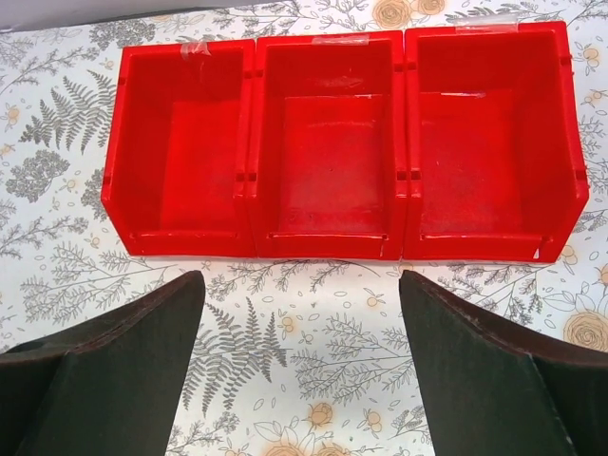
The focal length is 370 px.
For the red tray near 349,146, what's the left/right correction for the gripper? 4.4 cm to the right
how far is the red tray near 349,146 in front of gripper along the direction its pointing roughly 21.5 cm
